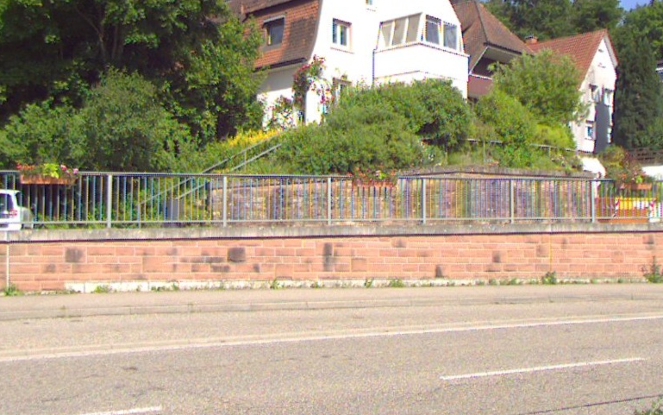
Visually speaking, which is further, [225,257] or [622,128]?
[622,128]

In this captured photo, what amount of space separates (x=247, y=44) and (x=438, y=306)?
64.5 ft

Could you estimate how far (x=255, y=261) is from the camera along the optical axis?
16.8 meters

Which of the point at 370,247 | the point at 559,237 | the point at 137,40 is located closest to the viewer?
the point at 370,247

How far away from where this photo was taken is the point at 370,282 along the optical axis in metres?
17.3

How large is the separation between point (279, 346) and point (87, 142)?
59.5ft

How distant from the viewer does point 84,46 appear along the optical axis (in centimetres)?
2801

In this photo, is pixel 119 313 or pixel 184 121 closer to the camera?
pixel 119 313

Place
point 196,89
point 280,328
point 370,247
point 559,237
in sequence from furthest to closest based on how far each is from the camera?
point 196,89 → point 559,237 → point 370,247 → point 280,328

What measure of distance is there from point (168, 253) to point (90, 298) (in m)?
3.06

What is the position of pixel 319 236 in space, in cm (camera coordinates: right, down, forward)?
(-28, 58, 1742)

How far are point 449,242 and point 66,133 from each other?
11.9 metres

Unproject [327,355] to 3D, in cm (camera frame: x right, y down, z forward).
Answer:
(-6, 153, 919)

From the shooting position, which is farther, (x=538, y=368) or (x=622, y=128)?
(x=622, y=128)

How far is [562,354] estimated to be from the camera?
9606 millimetres

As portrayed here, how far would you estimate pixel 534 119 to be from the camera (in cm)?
3311

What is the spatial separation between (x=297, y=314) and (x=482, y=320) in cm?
271

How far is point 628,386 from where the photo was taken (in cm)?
796

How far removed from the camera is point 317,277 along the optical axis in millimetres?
17367

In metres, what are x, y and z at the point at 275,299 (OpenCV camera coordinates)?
(-0.94, 1.46, 13.90)

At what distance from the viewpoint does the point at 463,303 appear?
14.6 m

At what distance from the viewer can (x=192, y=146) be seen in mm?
30394

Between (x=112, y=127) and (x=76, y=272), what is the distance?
8747 mm
